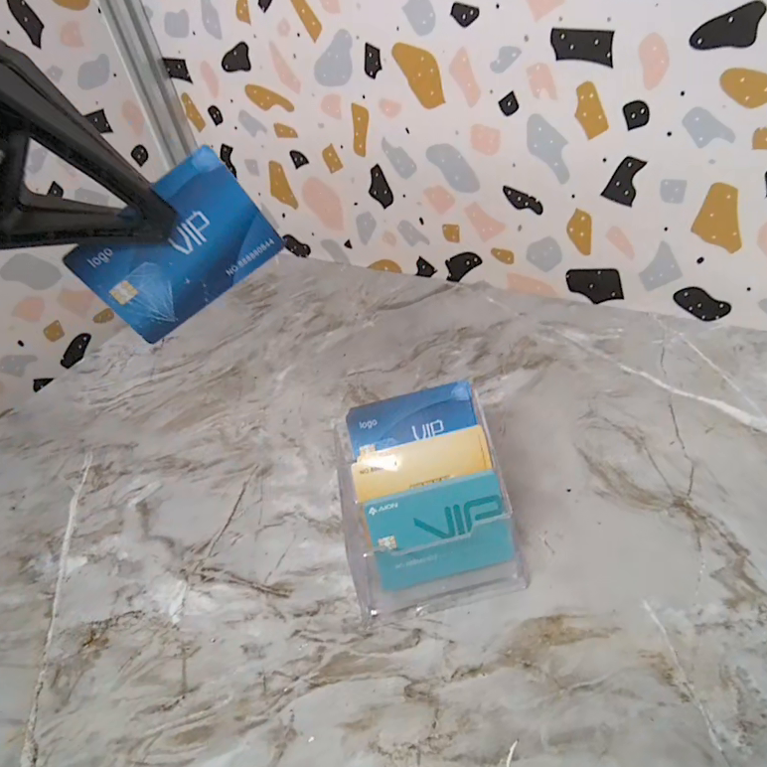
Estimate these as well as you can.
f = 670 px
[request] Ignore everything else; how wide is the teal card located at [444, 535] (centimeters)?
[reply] About 5.5 cm, judging by the image.
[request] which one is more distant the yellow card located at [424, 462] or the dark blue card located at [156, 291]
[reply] The yellow card lies farther out.
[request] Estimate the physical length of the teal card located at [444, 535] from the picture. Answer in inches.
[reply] My estimate is 3.4 in.
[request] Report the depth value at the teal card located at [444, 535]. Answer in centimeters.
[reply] It's 41.6 cm away.
